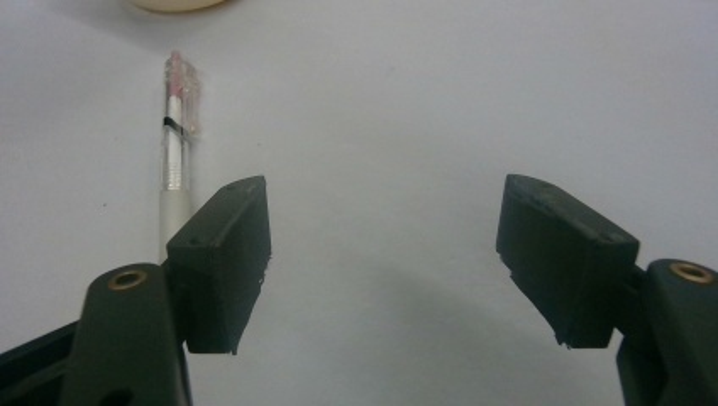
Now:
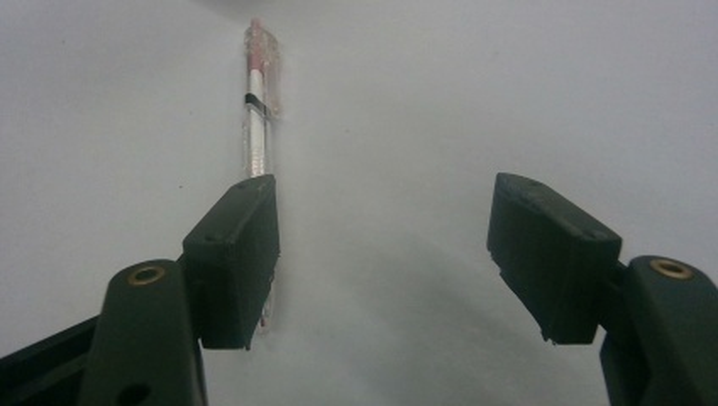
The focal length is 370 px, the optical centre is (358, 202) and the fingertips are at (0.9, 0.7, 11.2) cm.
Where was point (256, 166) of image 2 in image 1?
[172, 180]
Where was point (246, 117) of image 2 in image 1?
[164, 138]
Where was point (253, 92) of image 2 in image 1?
[171, 115]
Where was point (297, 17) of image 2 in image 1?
[215, 48]
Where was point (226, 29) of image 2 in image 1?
[149, 61]
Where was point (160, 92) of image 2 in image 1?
[85, 121]
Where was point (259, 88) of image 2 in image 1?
[178, 112]
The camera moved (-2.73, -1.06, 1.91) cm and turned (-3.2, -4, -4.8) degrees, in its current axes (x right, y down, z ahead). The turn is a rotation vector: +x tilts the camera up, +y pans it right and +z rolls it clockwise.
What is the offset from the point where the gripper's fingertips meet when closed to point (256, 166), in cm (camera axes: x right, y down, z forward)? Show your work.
Same point in image 1: (172, 180)
Lens distortion: small
With the camera's turn undone = (172, 180) rotated by (3.2, 4, 4.8) degrees = (206, 146)
Disparity in x = 206 − 256 = -50 px
Pixels from centre = 206 − 358 = -152 px
Depth = (focal length × move right − pixels from centre × move ahead) / disparity = (370 × (-2.73) − (-152) × 1.91) / (-50) = (-1010.1 − (-290.32)) / (-50) = -719.78 / (-50) = 14.4 cm
Right of the camera = (x − centre x) × depth / focal length = (256 − 358) × 14.4 / 370 = -4.0 cm
Down from the camera = (y − centre y) × depth / focal length = (166 − 202) × 14.4 / 370 = -1.4 cm
From the fingertips = (right, down, depth) − fingertips = (-4.0, -1.4, 14.4) − (0.9, 0.7, 11.2) = (-4.9, -2.1, 3.2) cm
Between the fingers? no
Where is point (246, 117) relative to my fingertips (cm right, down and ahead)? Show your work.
Same point in image 1: (164, 138)
Lens distortion: small
With the camera's turn undone = (164, 138) rotated by (3.2, 4, 4.8) degrees = (200, 104)
Disparity in x = 200 − 246 = -46 px
Pixels from centre = 200 − 358 = -158 px
Depth = (focal length × move right − pixels from centre × move ahead) / disparity = (370 × (-2.73) − (-158) × 1.91) / (-46) = (-1010.1 − (-301.78)) / (-46) = -708.32 / (-46) = 15.4 cm
Right of the camera = (x − centre x) × depth / focal length = (246 − 358) × 15.4 / 370 = -4.7 cm
Down from the camera = (y − centre y) × depth / focal length = (117 − 202) × 15.4 / 370 = -3.5 cm
From the fingertips = (right, down, depth) − fingertips = (-4.7, -3.5, 15.4) − (0.9, 0.7, 11.2) = (-5.6, -4.2, 4.2) cm
Between the fingers? no
